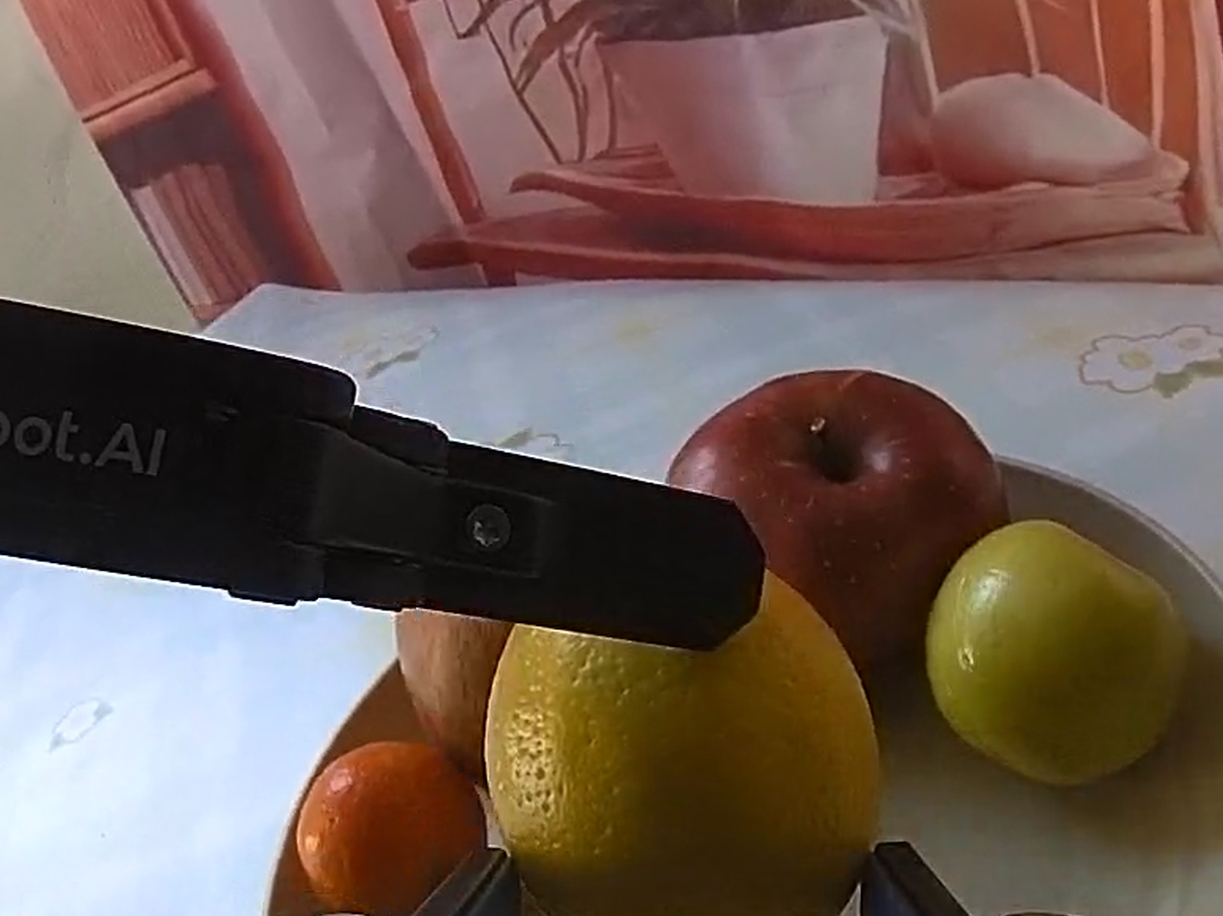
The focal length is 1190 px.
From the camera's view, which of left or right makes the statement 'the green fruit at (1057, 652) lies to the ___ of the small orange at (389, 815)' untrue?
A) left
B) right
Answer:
A
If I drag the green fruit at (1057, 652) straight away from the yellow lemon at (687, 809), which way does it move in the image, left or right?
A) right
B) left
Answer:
A
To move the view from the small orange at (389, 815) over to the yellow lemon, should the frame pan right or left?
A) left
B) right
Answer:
B
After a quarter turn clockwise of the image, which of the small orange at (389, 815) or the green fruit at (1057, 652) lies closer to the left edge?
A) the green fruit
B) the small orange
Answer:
B
